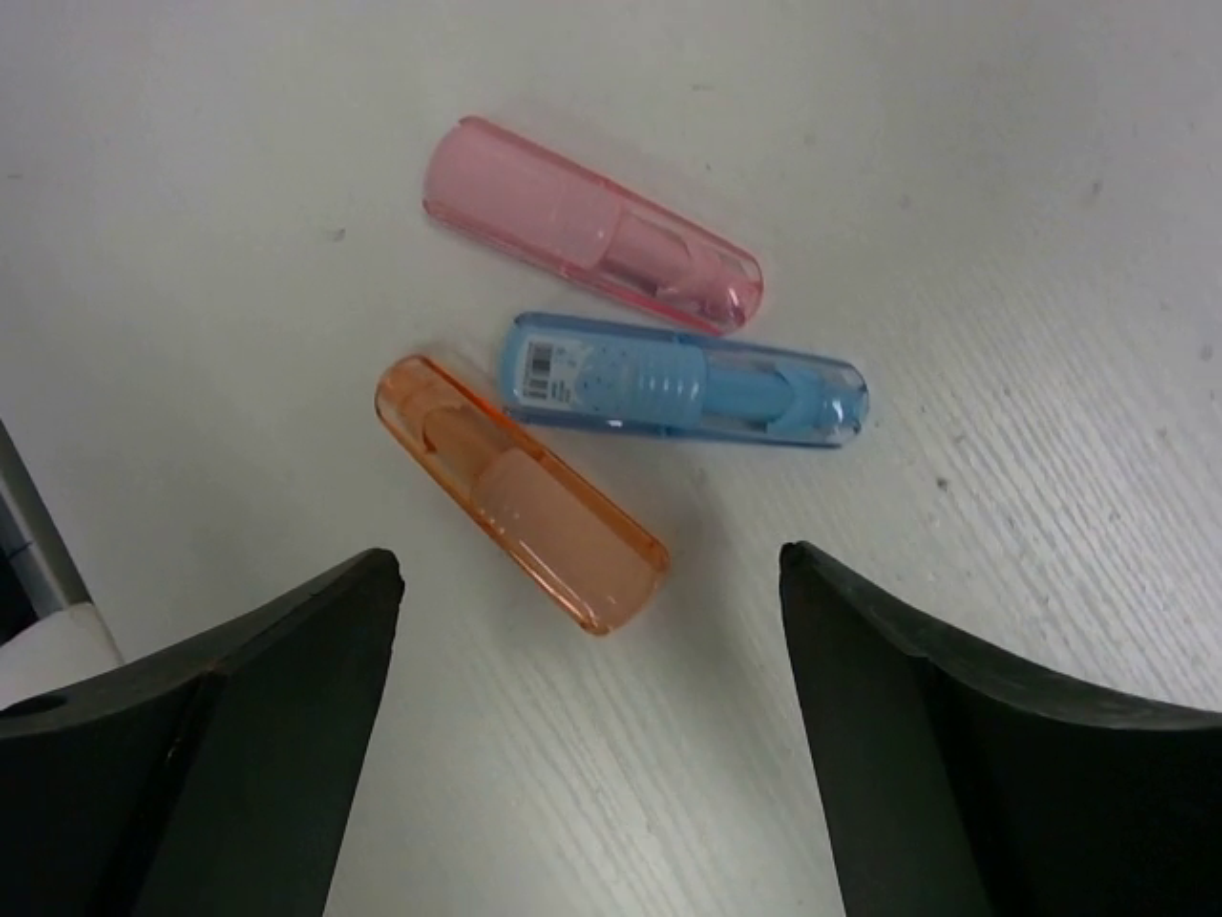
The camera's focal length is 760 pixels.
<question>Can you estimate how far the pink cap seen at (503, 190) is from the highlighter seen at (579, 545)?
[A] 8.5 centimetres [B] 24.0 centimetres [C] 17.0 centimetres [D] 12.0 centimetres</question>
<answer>[A] 8.5 centimetres</answer>
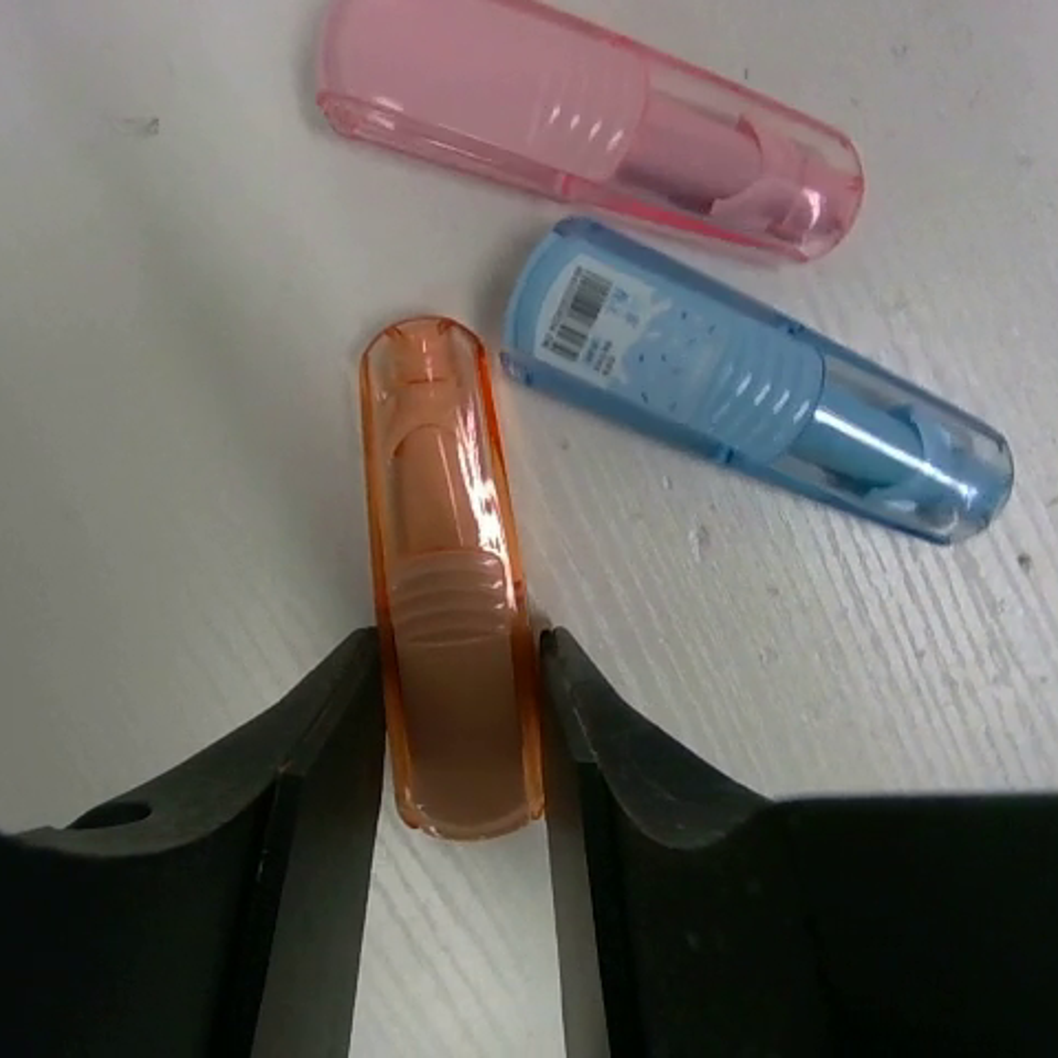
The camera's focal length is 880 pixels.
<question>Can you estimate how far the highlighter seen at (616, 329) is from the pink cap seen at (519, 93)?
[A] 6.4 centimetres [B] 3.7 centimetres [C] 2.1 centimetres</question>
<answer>[B] 3.7 centimetres</answer>
